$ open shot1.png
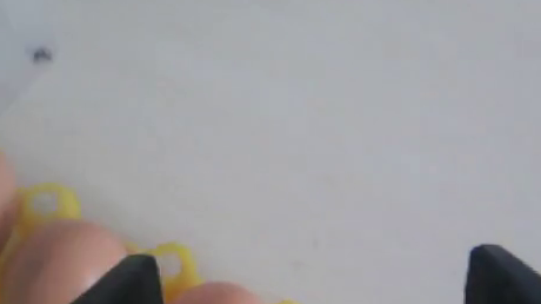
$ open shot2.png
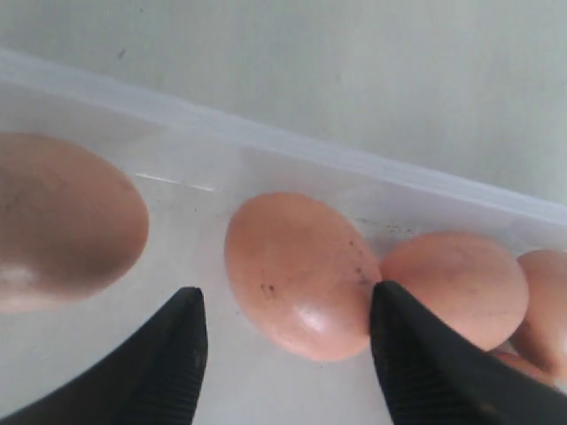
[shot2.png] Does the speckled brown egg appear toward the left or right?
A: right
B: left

A

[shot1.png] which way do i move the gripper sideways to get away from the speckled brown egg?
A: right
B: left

A

